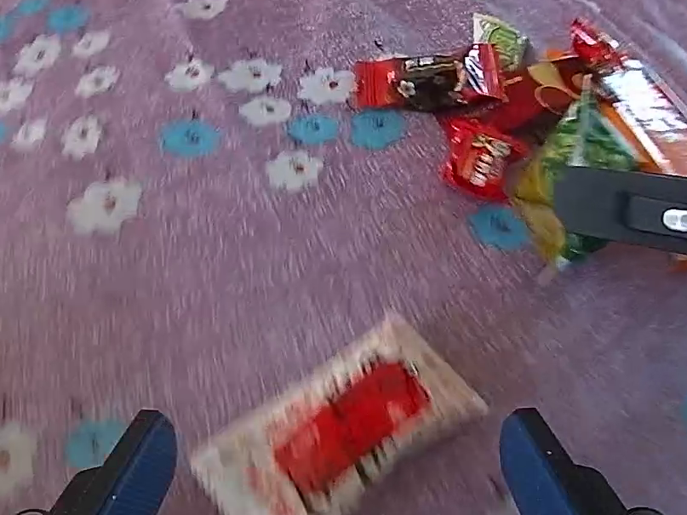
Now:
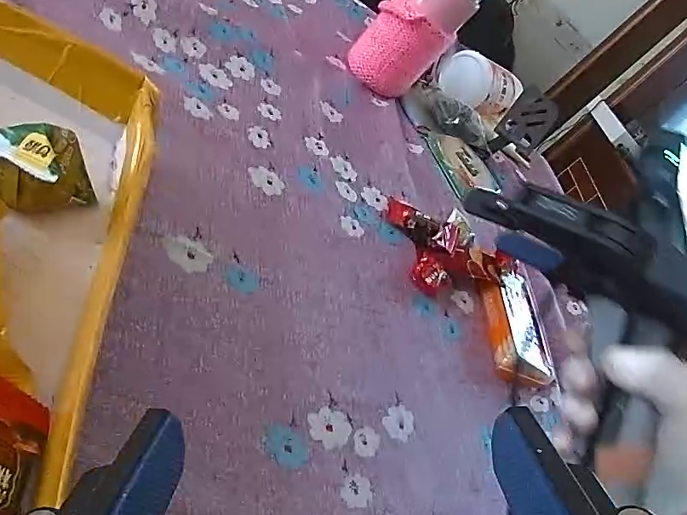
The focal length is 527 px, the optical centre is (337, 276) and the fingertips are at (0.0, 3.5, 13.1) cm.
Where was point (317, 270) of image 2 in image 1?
[242, 315]
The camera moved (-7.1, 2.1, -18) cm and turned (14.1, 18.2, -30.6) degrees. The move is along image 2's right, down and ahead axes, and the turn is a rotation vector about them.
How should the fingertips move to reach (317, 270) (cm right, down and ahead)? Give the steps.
Match in image 1: (242, 315)
Lens distortion: small
With the camera's turn undone = (242, 315) rotated by (-14.1, -18.2, 30.6) degrees = (6, 345)
Disparity in x = 6 − 317 = -311 px
Pixels from centre = 6 − 337 = -331 px
Depth = (focal length × move right − pixels from centre × move ahead) / disparity = (527 × (-7.1) − (-331) × (-18)) / (-311) = (-3741.7 − 5958) / (-311) = -9699.7 / (-311) = 31.2 cm
Right of the camera = (x − centre x) × depth / focal length = (317 − 337) × 31.2 / 527 = -1.2 cm
Down from the camera = (y − centre y) × depth / focal length = (270 − 276) × 31.2 / 527 = -0.4 cm
Offset = (right, down, depth) − fingertips = (-1.2, -0.4, 31.2) − (0.0, 3.5, 13.1) = (-1.2, -3.9, 18.1) cm
Between the fingers? no
